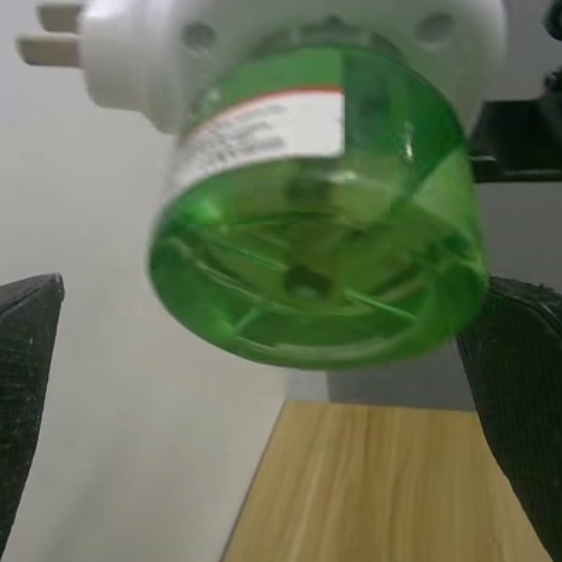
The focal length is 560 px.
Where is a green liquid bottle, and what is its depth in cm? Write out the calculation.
Position in the image: (317, 246)
Endpoints: (154, 230), (474, 187)
Apparent size = sqrt((474 - 154)**2 + (230 - 187)**2) = 323 px
Actual size ~ 4.1 cm
Depth = focal length * actual size / apparent size = 560 * 4.1 / 323 = 7.1 cm
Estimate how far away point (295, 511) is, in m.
0.450
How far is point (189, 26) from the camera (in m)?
0.076
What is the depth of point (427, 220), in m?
0.064
